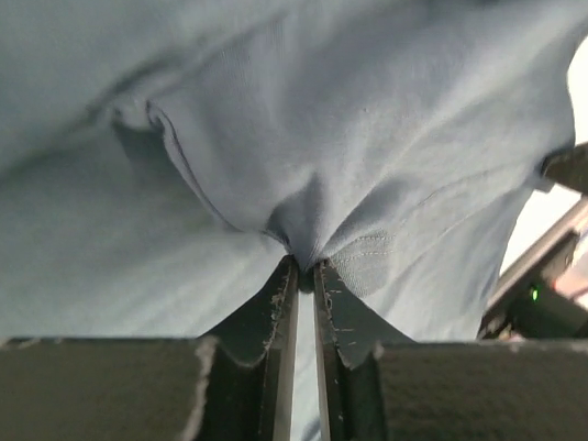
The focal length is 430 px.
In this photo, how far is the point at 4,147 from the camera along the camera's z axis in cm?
10.1

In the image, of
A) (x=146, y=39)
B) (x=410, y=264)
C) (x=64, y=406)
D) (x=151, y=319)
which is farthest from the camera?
(x=410, y=264)

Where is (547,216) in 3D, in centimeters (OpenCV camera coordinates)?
(23.8, -0.5, 39.1)

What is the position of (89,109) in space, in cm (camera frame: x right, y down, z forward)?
(-5.1, -2.8, 10.7)

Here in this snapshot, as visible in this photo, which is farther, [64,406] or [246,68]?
[246,68]

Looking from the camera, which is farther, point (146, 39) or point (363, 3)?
point (363, 3)

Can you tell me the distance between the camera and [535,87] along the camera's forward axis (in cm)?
22.0

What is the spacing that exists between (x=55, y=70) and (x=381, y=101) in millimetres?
101

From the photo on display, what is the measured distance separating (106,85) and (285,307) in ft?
0.23

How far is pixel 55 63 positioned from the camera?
9.8 cm

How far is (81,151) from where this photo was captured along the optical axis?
112 millimetres

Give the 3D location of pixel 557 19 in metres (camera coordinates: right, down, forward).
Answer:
(0.125, -0.095, 0.194)

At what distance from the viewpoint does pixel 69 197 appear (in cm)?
11.6

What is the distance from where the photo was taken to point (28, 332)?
0.13 metres

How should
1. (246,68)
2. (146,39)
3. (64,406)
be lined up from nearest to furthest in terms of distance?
(64,406) → (146,39) → (246,68)

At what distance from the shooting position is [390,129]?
15.6cm

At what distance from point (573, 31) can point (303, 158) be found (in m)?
0.17

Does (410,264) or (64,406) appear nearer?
(64,406)

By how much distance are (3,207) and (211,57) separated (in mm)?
67

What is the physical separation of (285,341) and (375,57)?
110 mm

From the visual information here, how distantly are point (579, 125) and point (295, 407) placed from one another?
300 millimetres

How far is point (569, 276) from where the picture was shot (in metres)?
0.54

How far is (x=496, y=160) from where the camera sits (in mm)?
225
